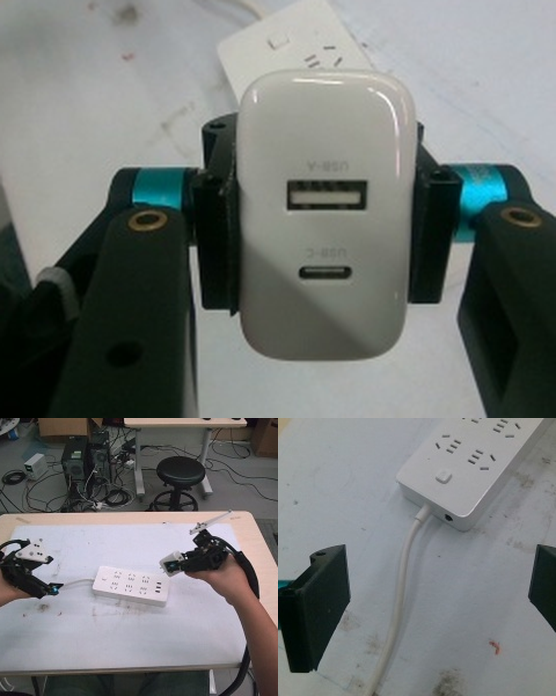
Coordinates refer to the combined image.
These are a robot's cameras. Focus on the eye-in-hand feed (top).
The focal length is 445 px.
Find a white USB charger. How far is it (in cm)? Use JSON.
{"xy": [324, 206], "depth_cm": 8.6}
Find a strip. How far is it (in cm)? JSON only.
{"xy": [290, 43], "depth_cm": 30.1}
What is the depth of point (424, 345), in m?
0.224
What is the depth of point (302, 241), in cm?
8.7
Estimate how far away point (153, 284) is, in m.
0.062
